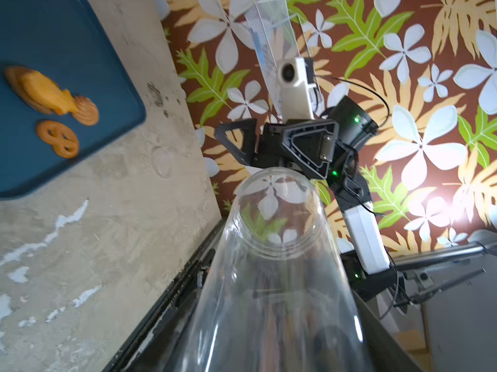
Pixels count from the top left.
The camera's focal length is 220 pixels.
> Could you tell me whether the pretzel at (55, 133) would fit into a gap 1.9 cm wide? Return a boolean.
false
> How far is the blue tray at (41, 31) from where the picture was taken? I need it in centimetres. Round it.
29
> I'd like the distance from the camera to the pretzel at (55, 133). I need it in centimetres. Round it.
28
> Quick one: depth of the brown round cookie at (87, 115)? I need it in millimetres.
320
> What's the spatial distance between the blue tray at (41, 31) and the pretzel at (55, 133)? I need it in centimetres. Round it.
14
